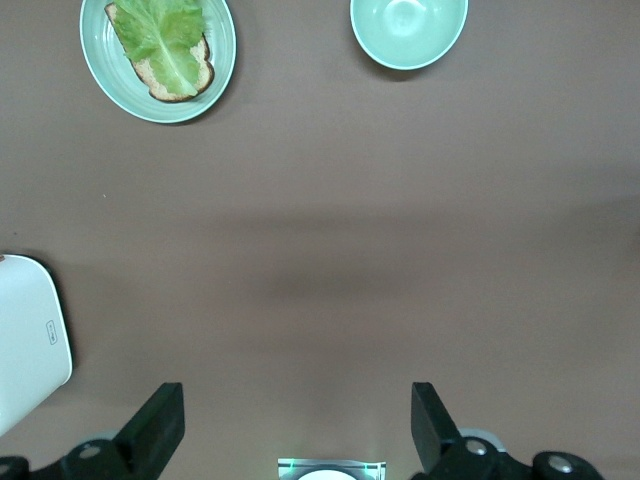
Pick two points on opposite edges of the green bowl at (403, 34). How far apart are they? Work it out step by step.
Actual size: about 12.2 cm
Edge pixels: (355, 35), (459, 35)
Apparent size = 459 - 355 = 104 px
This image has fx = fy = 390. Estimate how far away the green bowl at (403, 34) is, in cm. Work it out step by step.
Depth = focal length * actual size / apparent size = 390 * 12.2 / 104 = 45.8 cm
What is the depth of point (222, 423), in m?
0.680
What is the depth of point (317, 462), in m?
0.697
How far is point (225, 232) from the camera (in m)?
0.582
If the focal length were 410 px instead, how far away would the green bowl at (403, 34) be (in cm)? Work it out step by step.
Depth = focal length * actual size / apparent size = 410 * 12.2 / 104 = 48.1 cm
